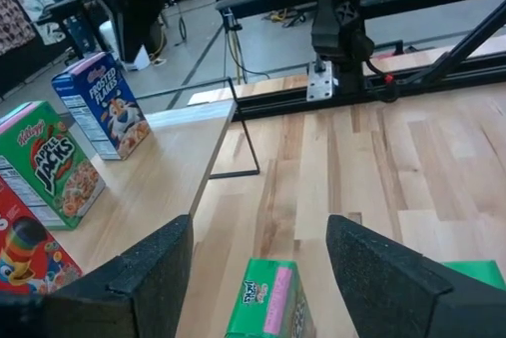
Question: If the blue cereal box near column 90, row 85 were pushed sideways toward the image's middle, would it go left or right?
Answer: right

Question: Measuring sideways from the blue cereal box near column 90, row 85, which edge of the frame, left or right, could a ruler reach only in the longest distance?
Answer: right

